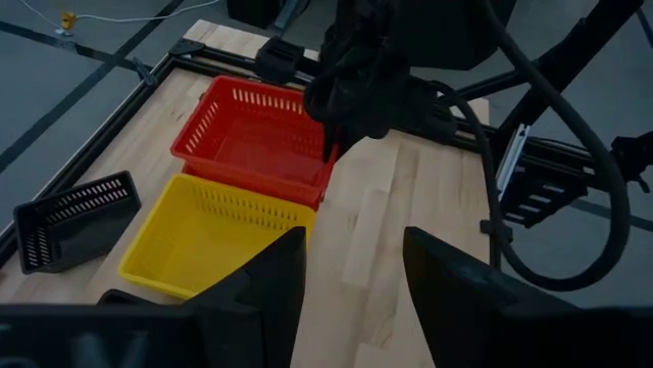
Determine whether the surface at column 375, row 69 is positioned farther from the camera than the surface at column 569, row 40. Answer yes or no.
No.
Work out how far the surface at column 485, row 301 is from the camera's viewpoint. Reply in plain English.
Looks like 0.063 m.
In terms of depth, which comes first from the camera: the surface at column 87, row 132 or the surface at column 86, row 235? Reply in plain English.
It's the surface at column 86, row 235.
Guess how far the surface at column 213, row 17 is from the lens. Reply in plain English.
Around 2.297 m.
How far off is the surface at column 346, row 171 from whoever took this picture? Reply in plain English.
The depth is 0.644 m.
